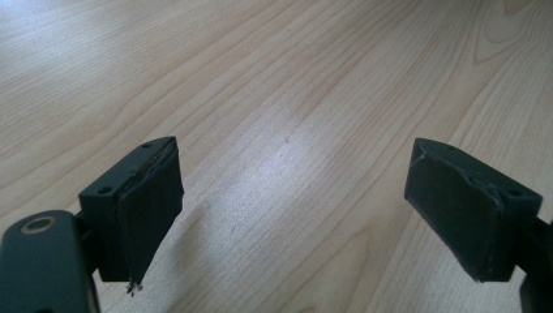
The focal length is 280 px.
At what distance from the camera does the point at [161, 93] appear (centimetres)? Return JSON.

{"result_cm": 14.9}

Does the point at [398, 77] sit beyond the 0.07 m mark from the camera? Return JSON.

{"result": true}

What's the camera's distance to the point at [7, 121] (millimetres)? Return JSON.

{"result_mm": 134}

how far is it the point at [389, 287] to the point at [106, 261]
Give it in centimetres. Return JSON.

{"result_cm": 9.9}

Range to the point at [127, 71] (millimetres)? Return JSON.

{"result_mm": 155}

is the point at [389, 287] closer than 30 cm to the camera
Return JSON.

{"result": true}

